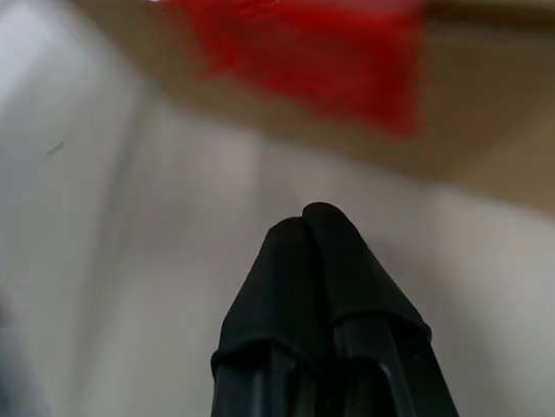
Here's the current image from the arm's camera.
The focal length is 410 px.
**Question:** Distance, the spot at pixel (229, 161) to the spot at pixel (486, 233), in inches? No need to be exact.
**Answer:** Approximately 3 inches

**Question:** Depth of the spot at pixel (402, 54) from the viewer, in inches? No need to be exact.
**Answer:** Approximately 3 inches

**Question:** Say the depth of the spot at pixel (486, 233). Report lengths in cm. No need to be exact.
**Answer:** Approximately 11 centimetres

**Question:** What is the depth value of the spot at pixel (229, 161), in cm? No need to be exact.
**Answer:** Approximately 14 centimetres

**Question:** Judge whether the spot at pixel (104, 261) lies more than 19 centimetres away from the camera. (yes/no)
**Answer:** No

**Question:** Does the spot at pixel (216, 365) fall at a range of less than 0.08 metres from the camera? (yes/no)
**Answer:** Yes

